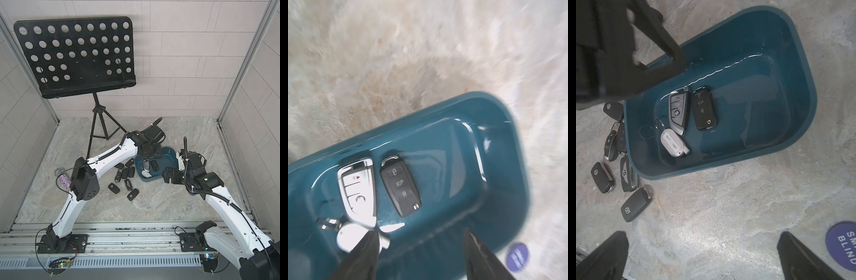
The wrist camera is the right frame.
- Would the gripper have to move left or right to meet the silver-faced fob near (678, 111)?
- left
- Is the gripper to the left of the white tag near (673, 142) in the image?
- no
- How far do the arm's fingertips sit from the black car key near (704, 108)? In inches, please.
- 7.4 in
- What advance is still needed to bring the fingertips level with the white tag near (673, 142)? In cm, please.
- 18.1 cm
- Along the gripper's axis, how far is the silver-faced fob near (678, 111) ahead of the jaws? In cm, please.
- 20.6 cm
